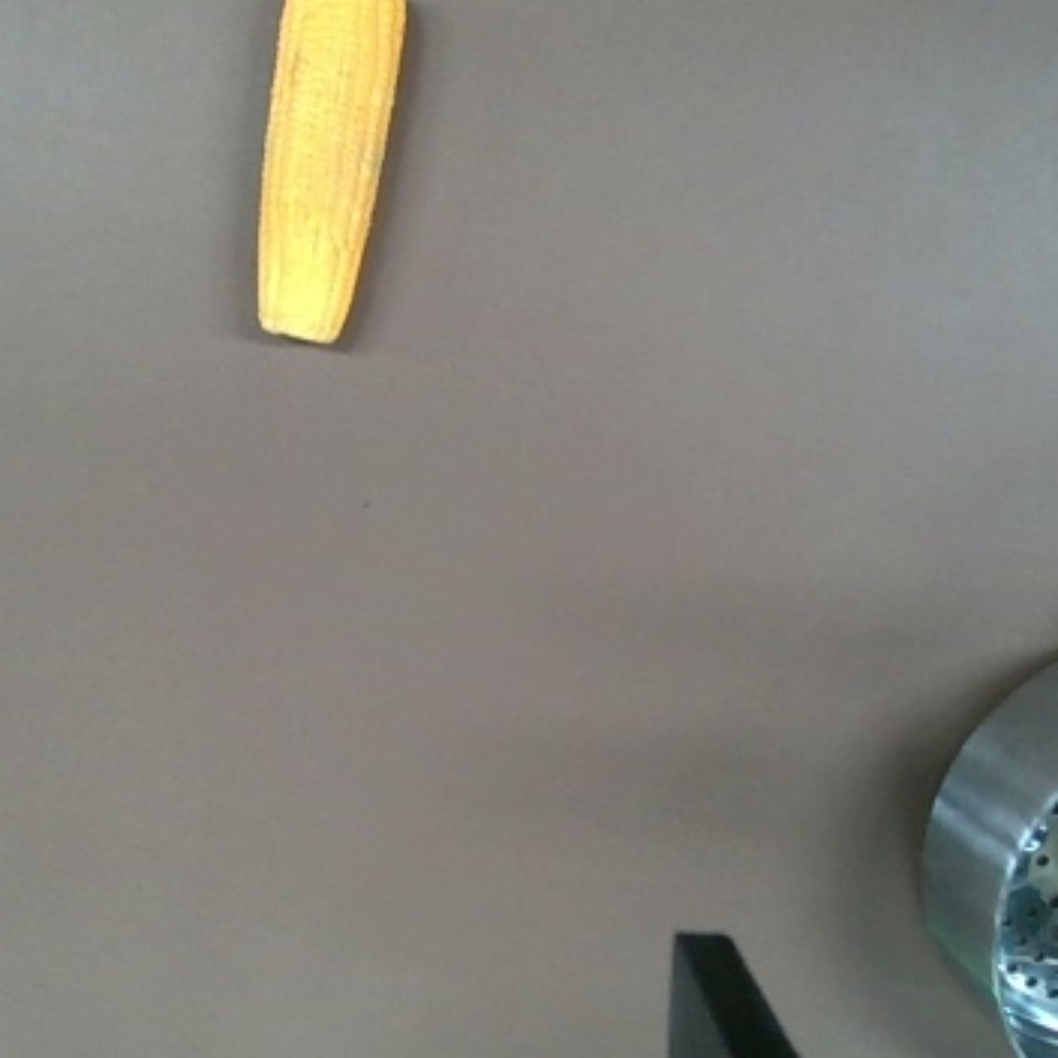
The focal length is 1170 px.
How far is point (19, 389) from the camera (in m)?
0.54
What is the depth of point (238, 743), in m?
0.58
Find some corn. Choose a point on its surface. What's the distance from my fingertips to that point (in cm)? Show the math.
Where the fingertips would meet: at (340, 960), depth ≈ 16.4 cm
Corn: at (338, 49), depth ≈ 46.7 cm
Ahead = object depth − fingertip depth = 46.7 − 16.4 = 30.3 cm
Right of the fingertips ≈ -2.1 cm
Down from the fingertips ≈ -25.6 cm
Total distance = √(ahead² + right² + down²) = √(30.3² + (-2.1)² + (-25.6)²) = 39.7 cm
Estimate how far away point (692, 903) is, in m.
0.60
